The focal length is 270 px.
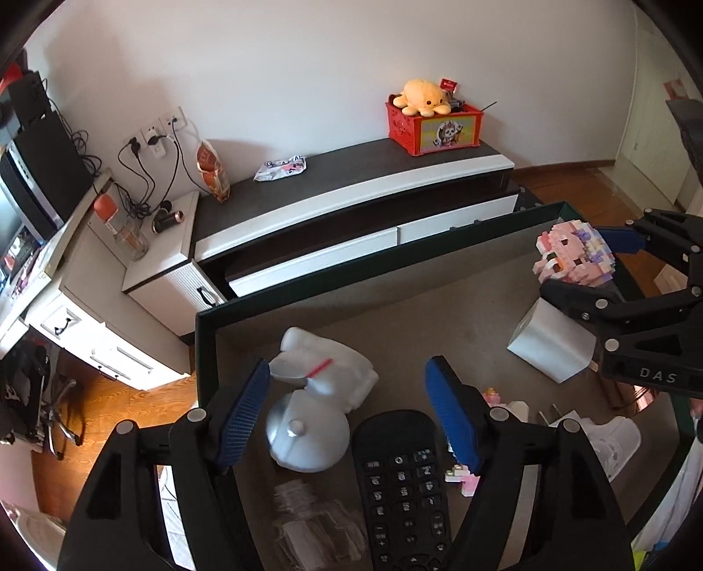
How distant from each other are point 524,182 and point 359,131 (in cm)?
116.4

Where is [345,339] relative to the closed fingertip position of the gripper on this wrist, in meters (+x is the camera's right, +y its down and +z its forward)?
(0.000, -0.002, 0.046)

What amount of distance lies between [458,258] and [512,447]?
0.133 meters

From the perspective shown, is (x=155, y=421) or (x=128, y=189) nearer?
(x=128, y=189)

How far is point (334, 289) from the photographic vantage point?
0.508 feet

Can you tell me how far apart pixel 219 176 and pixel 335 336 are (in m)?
0.881

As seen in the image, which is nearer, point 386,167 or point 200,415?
point 200,415

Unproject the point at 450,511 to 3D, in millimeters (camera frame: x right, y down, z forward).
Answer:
(57, 121, 101)

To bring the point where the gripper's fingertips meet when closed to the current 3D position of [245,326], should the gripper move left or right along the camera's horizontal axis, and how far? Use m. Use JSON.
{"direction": "left", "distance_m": 0.059}

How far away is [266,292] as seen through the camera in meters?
0.141

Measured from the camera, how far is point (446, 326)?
17.2 centimetres

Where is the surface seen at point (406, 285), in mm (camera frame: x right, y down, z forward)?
(40, -2, 172)

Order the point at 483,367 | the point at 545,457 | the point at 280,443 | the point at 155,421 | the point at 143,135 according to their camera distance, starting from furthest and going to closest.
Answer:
the point at 155,421 > the point at 143,135 > the point at 483,367 > the point at 280,443 > the point at 545,457

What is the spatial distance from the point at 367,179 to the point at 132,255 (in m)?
0.837

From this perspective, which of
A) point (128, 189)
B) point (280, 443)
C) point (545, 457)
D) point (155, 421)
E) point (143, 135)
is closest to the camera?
point (545, 457)

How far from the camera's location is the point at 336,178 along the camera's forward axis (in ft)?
2.752

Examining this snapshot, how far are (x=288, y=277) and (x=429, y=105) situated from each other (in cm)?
76.7

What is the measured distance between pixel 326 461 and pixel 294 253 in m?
0.776

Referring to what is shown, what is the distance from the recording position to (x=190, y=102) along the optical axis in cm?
64.1

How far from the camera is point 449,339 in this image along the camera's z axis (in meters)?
0.166

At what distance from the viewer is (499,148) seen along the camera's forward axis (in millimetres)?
1181

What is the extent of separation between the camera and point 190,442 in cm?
5.7

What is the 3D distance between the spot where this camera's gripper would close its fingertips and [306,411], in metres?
0.032

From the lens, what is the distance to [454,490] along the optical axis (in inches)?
4.23

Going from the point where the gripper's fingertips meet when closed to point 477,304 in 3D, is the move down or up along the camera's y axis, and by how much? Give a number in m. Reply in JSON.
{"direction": "up", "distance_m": 0.024}

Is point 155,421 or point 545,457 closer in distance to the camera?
point 545,457

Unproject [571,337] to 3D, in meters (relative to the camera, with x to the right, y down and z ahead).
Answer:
(0.128, 0.028, 0.112)
